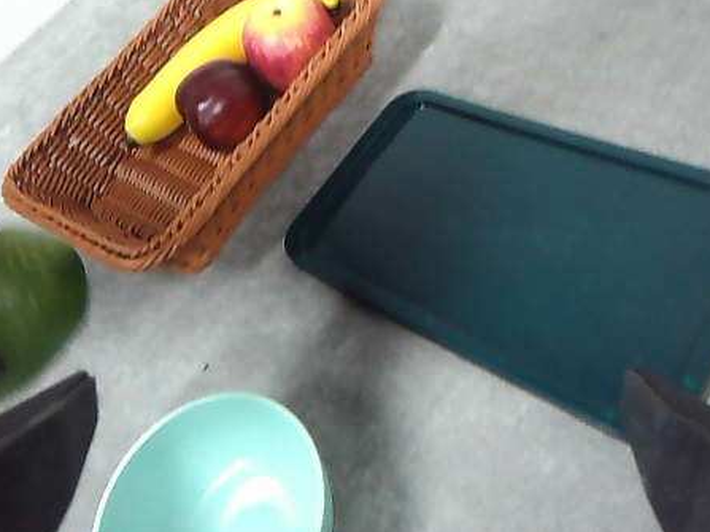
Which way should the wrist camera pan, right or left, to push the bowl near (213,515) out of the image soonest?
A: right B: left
A
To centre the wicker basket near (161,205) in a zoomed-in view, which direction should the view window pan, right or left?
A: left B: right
A
